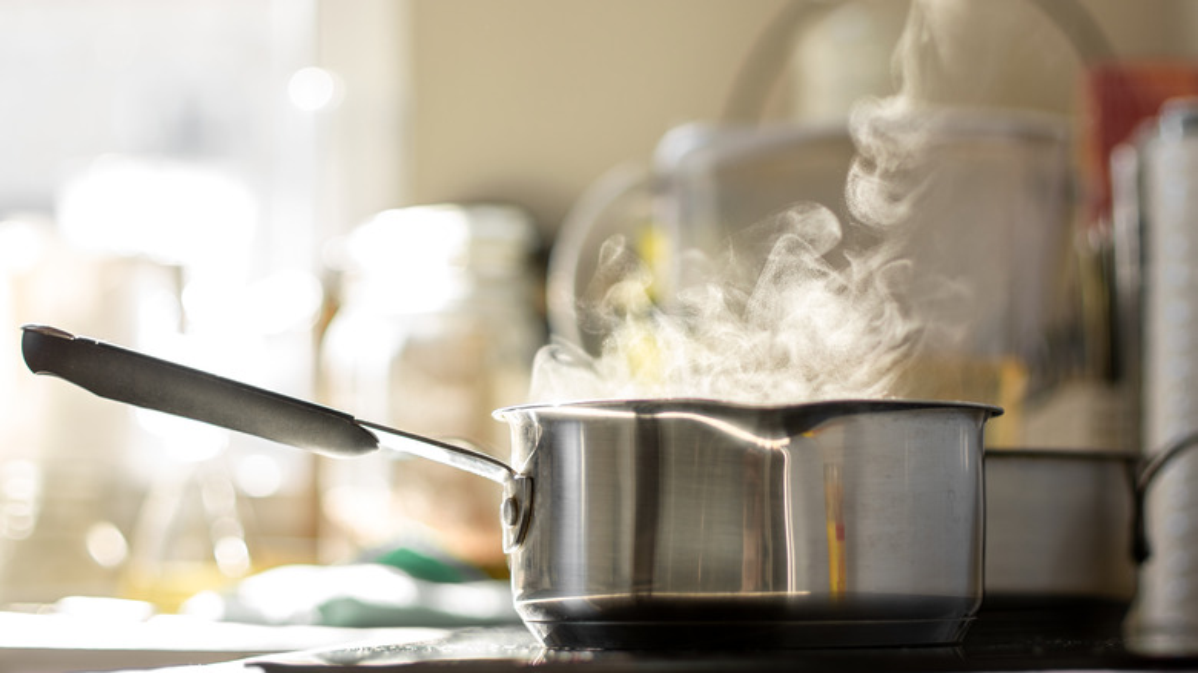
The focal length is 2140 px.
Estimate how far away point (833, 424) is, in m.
0.736
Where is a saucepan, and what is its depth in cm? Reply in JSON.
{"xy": [675, 503], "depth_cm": 73.4}
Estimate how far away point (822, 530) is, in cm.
73.2
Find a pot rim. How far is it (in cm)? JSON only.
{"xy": [731, 407], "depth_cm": 73.3}
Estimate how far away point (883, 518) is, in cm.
73.9
